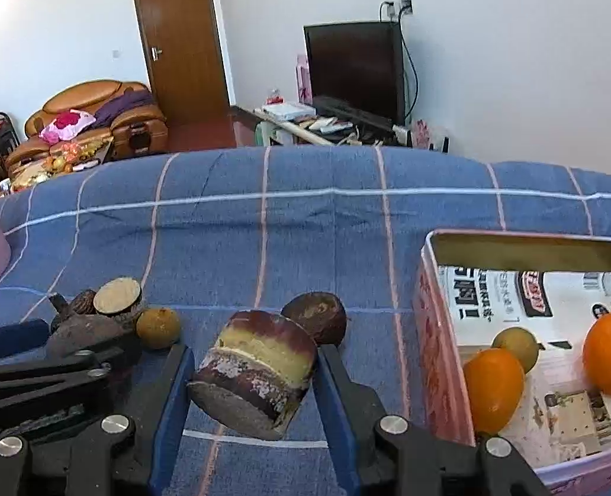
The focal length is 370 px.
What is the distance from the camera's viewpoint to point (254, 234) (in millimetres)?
261

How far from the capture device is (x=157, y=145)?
2926 millimetres

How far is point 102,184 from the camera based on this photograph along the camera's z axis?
294 millimetres

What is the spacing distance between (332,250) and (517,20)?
118.2cm

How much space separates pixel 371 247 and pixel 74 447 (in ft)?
0.720

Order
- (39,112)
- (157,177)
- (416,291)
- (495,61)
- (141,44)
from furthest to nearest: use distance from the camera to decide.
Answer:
(141,44), (39,112), (495,61), (157,177), (416,291)

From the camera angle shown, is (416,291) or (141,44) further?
(141,44)

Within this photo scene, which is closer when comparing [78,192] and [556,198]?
[556,198]

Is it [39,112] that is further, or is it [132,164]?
[39,112]

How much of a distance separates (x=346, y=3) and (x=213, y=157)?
184.6cm

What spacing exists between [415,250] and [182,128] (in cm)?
404.6

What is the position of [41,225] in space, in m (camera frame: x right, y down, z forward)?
(-0.268, -0.026, 0.301)

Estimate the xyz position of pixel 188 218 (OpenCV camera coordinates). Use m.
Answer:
(-0.089, -0.023, 0.269)

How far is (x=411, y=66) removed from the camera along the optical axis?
1383 millimetres

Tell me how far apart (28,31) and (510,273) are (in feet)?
14.951

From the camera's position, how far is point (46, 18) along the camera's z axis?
8.574ft

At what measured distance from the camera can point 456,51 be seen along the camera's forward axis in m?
1.158

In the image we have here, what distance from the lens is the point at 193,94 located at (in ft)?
12.513

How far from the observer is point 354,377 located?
0.594 feet

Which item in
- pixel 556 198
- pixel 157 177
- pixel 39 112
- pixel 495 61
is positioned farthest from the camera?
pixel 39 112

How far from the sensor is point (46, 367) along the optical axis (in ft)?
0.336

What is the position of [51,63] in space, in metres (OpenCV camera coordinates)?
(-2.675, -2.095, 2.874)

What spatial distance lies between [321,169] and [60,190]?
25.9 centimetres
